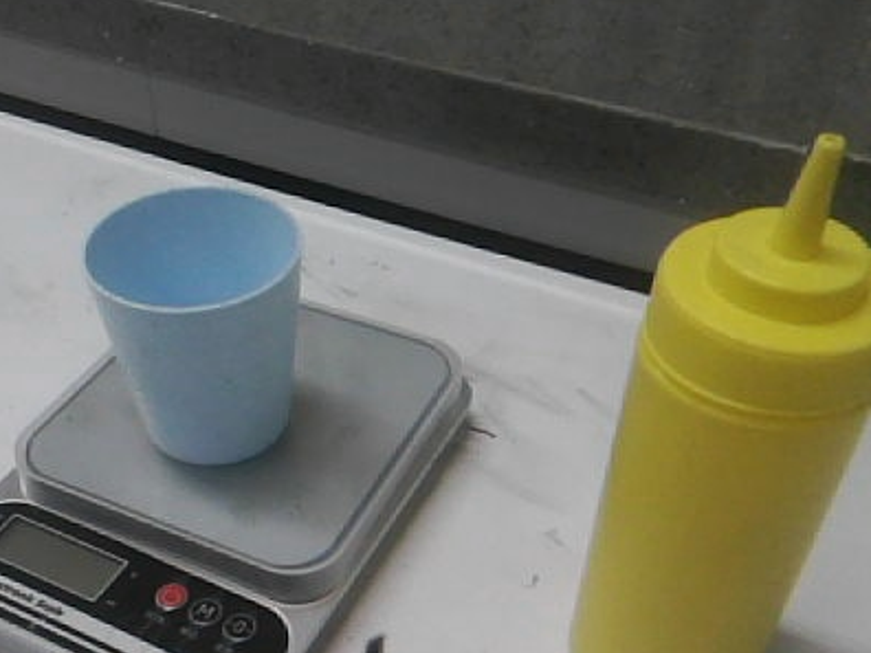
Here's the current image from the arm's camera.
Input: If the photo were rotated 180 degrees, which side of the cup would the bottle located at (775, 315) be on, right or left?
Output: Left
Input: From the camera's view, to catch the bottle located at (775, 315) before it topples sideways into the cup, put the support on its left or right side?
Output: Left
Input: Would the lens need a longer focus distance for the bottle located at (775, 315) than for the cup?
Output: No
Input: If you ran a tape measure from the lens to each object, which of the cup or the bottle located at (775, 315) would give the larger reading?
Output: The cup
